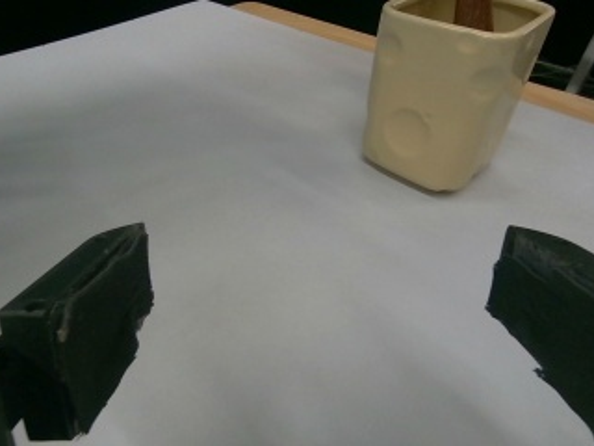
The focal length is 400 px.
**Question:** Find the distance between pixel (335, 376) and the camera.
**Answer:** approx. 0.190 m

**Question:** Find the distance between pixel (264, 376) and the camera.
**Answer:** approx. 0.189 m

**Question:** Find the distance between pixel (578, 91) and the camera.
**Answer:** approx. 1.468 m

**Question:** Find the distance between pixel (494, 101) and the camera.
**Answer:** approx. 0.233 m

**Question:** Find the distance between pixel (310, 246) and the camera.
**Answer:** approx. 0.249 m

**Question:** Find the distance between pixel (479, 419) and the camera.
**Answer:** approx. 0.179 m

